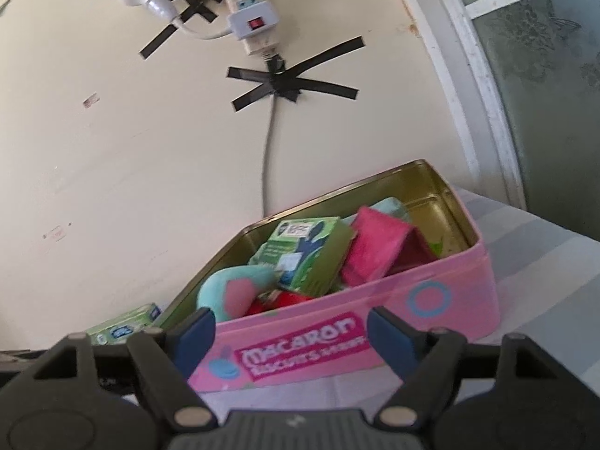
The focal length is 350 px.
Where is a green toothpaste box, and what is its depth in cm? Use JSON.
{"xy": [306, 249], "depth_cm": 33.2}
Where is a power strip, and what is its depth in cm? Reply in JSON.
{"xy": [252, 18], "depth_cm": 41.9}
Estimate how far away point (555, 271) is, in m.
0.225
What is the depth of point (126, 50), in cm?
47.4
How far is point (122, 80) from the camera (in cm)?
49.0
